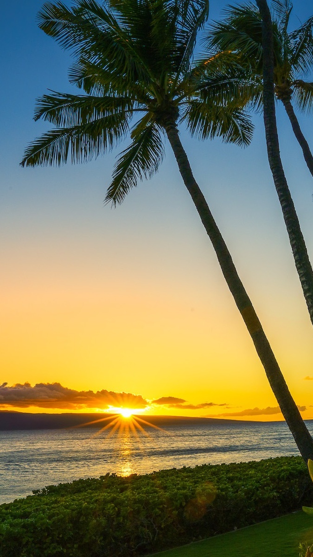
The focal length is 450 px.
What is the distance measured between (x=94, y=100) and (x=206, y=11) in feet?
10.8

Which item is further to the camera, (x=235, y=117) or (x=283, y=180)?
(x=235, y=117)

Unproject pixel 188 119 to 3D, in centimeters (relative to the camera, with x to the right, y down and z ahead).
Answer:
(85, -418, 1179)

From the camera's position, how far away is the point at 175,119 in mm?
10664

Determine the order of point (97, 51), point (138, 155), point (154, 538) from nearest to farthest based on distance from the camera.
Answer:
point (154, 538) < point (97, 51) < point (138, 155)

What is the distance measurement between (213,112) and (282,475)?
8700mm

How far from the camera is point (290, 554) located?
6.30m

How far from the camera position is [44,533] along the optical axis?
686 centimetres

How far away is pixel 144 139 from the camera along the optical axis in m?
12.1

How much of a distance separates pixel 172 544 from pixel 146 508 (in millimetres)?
790

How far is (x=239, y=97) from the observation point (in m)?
11.1

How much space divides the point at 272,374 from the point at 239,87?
23.3 ft

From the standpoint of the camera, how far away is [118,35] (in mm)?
10148

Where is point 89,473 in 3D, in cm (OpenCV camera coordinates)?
(-638, 1850, 4256)

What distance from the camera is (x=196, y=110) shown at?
37.7 feet

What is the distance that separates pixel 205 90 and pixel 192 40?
45.9 inches

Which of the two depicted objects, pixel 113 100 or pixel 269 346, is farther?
pixel 113 100

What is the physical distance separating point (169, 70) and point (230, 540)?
9929mm

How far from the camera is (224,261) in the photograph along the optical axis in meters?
8.90

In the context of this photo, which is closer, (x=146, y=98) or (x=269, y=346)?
(x=269, y=346)

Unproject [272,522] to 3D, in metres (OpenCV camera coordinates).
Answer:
(2.25, 4.74, 8.70)

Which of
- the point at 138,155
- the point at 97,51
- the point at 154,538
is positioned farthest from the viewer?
the point at 138,155

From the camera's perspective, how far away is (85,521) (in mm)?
7262
